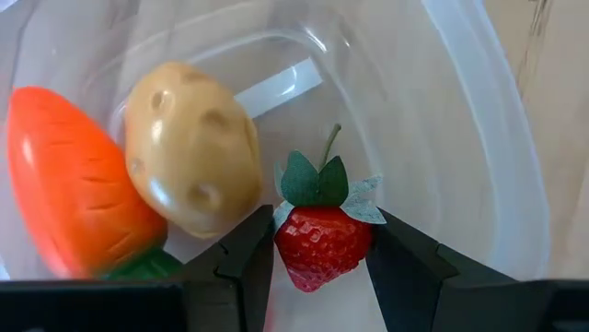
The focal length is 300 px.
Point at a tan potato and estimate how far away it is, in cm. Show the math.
Position in the image: (193, 148)
Edge pixels: (137, 189), (244, 110)
Size in the image = √((244 - 137)² + (189 - 110)²) = 133 px
Real size ≈ 4.2 cm
Distance = focal length · real size / size in the image = 300 · 4.2 / 133 = 9.5 cm
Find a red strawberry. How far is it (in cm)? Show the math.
Position in the image: (324, 239)
Edge pixels: (283, 261), (355, 220)
Size in the image = √((355 - 283)² + (261 - 220)²) = 83 px
Real size ≈ 2.5 cm
Distance = focal length · real size / size in the image = 300 · 2.5 / 83 = 9.0 cm
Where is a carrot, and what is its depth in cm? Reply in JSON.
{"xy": [95, 227], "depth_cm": 8.9}
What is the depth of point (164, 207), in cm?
9.0
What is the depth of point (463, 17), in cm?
13.6
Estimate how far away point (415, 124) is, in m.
0.14
